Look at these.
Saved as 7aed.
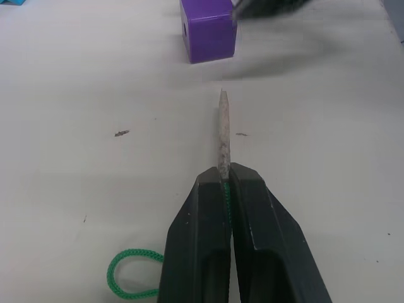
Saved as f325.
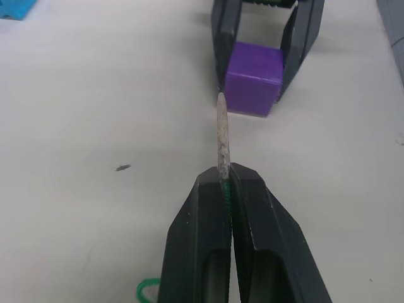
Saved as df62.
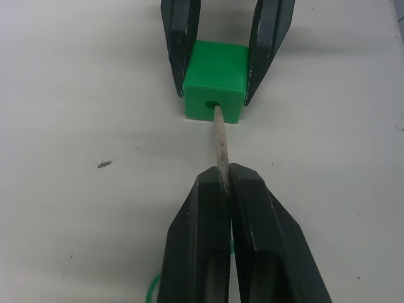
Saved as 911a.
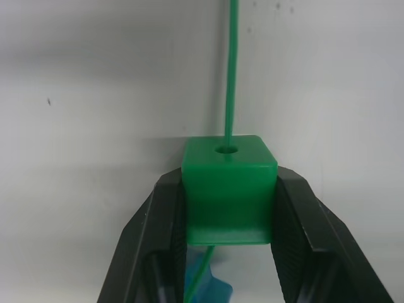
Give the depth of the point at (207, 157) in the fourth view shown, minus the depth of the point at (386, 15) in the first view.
-10.5 centimeters

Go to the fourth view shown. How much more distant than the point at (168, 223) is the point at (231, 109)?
about 2.3 centimeters

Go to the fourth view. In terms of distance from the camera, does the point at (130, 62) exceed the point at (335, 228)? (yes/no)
yes

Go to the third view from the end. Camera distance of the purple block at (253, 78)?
about 13.4 centimeters

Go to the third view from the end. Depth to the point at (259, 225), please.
about 6.3 centimeters

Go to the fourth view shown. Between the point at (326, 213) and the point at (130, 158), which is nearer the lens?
the point at (326, 213)

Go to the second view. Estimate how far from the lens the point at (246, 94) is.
about 14.3 centimeters

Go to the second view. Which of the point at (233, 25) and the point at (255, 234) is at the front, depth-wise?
the point at (255, 234)

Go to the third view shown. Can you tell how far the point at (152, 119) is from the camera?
about 13.1 centimeters

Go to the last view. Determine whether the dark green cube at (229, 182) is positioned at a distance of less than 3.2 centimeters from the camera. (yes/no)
no

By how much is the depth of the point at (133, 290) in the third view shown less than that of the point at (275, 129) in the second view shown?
5.3 centimeters

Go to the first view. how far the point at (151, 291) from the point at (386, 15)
about 23.7 centimeters

